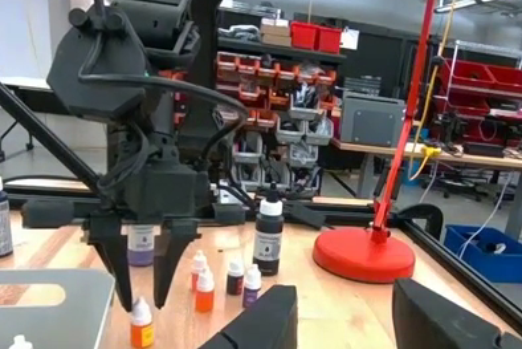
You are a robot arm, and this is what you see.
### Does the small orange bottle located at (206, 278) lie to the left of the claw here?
yes

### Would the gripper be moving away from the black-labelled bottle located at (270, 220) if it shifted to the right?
yes

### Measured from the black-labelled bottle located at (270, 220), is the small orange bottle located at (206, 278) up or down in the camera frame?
down

